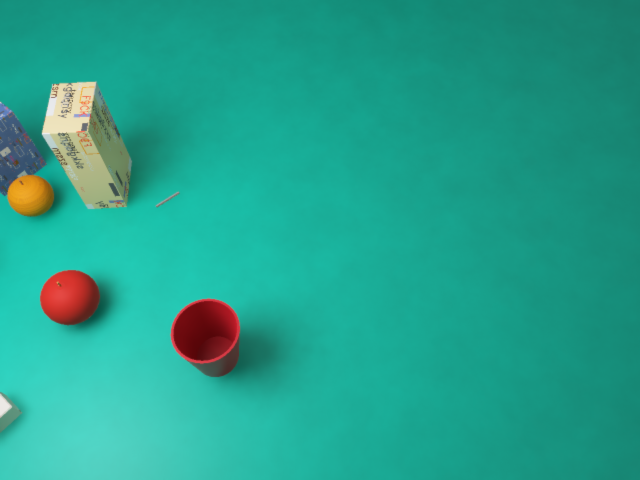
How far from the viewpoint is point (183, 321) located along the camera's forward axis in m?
0.714

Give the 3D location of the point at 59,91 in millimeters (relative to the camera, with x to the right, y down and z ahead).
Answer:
(-343, -195, 776)

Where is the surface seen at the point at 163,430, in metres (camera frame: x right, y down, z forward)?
(-0.191, 0.233, 0.721)

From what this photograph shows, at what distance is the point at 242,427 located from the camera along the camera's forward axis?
723 millimetres

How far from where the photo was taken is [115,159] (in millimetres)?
847

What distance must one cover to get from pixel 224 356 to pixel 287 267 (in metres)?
0.194

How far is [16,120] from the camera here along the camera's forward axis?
83.9 centimetres

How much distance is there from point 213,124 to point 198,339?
382mm

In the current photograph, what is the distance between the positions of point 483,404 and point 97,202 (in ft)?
1.998

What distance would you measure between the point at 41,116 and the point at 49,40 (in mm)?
186

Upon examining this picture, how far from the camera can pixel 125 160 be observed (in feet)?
2.943

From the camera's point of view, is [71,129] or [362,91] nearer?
[71,129]

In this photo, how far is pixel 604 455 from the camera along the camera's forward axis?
0.704 metres

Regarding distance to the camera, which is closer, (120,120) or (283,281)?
(283,281)

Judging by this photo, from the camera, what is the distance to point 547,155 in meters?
0.935

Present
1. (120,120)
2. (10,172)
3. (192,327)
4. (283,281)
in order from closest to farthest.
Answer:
(192,327), (283,281), (10,172), (120,120)

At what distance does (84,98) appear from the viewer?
0.769 m

